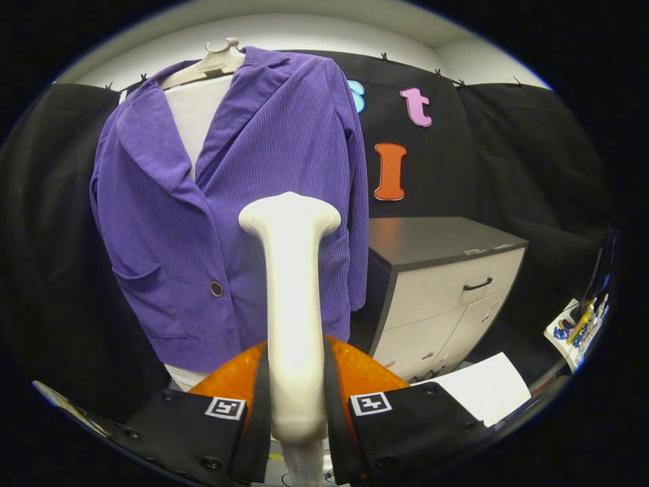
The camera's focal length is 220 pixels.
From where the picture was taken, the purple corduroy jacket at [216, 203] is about 25.5 centimeters away.
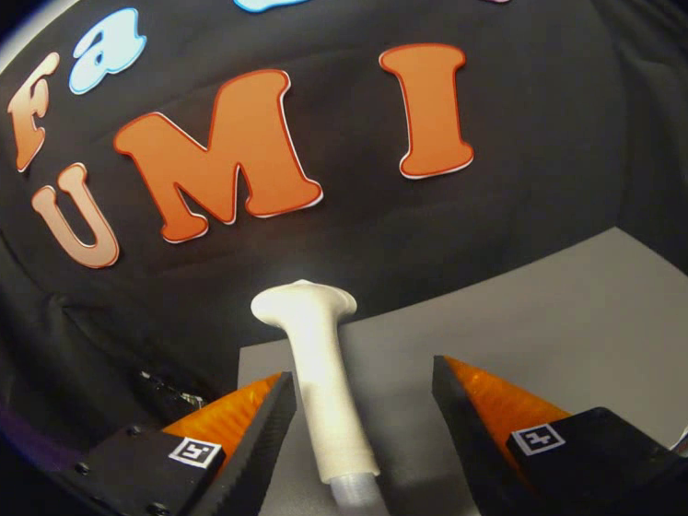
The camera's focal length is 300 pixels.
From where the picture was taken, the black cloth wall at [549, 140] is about 56.2 centimeters away.
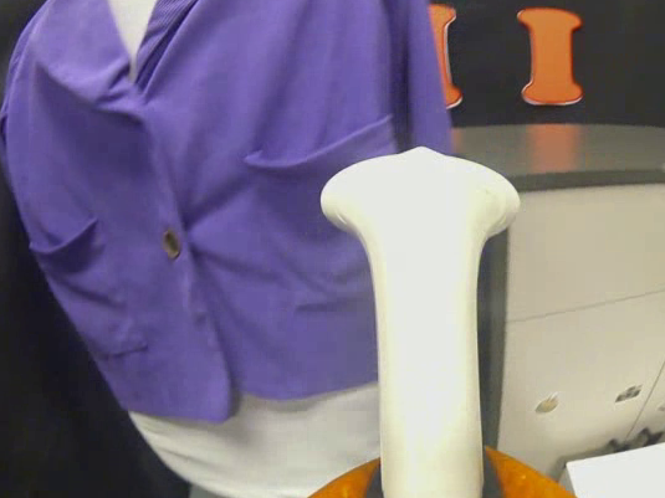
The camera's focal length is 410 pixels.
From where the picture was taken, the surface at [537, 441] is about 50.5 centimeters away.
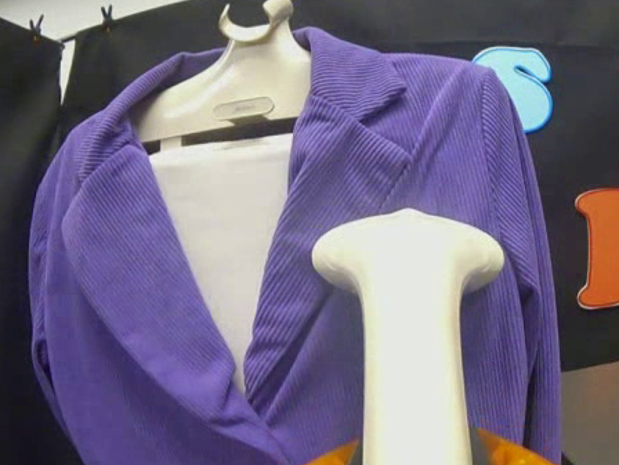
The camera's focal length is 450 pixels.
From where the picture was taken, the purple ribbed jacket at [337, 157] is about 32.3 centimeters away.
